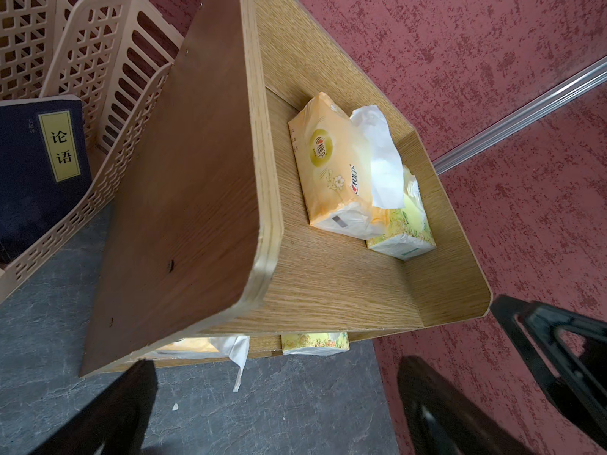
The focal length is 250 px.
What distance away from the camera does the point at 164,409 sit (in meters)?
0.361

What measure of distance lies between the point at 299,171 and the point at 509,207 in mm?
697

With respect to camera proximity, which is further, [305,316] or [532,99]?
[532,99]

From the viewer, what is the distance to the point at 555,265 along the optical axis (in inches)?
25.05

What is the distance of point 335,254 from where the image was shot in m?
0.257

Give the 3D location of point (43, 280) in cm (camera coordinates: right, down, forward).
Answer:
(-35.6, 6.8, 31.4)

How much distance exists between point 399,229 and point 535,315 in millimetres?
131

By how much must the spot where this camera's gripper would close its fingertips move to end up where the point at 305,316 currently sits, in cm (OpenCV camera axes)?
(1.0, 1.3, 9.9)

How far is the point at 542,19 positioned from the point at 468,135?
280mm

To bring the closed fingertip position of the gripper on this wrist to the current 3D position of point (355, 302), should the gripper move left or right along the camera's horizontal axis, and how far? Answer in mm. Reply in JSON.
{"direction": "right", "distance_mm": 58}

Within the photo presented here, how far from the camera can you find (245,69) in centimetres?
11.9

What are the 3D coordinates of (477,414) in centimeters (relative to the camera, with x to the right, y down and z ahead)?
(4.4, 4.5, 7.1)

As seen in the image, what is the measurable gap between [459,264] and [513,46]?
499 mm

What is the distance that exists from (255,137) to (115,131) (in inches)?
17.46

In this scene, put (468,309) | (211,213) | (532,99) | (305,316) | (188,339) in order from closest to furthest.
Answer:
(211,213) → (305,316) → (188,339) → (468,309) → (532,99)

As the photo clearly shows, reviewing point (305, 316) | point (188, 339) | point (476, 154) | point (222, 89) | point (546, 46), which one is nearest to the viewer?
point (222, 89)

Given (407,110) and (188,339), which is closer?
(188,339)

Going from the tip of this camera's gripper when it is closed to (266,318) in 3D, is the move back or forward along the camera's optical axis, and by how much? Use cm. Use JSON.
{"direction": "forward", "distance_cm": 7.2}

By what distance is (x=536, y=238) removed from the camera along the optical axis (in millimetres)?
667

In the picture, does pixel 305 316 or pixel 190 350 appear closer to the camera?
pixel 305 316

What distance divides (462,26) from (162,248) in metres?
0.618

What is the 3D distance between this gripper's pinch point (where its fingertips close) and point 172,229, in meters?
0.103

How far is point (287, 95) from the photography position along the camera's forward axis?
30.5 centimetres

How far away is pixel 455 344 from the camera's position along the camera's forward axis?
731 millimetres

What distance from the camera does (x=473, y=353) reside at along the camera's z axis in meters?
0.700

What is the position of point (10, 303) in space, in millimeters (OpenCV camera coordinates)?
(-368, 90, 284)

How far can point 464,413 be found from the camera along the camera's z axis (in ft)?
0.234
